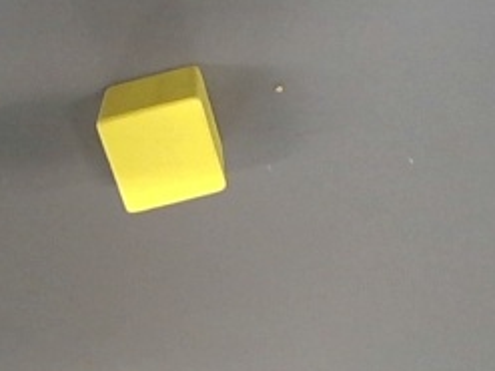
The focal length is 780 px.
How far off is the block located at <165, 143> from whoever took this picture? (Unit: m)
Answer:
About 0.353 m.
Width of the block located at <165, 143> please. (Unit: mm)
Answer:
About 53 mm.
